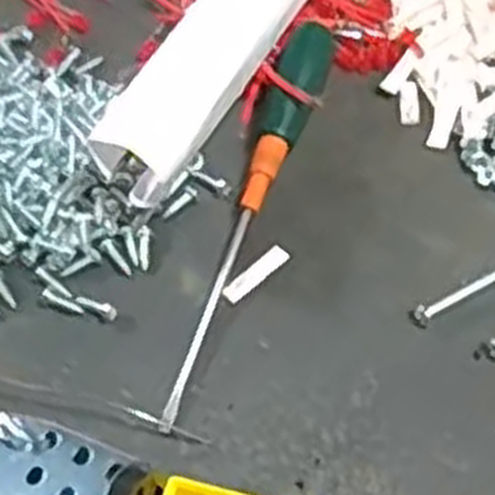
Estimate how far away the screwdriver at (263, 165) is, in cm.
30.8
